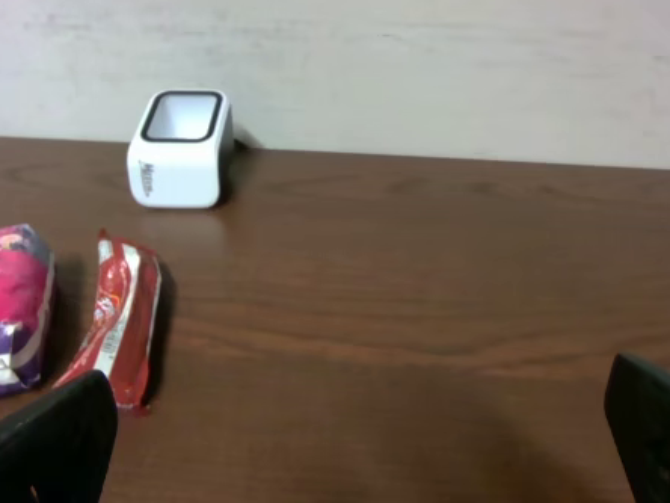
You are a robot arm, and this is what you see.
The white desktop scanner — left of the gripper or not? yes
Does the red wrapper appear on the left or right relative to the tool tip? left
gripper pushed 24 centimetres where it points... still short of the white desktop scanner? yes
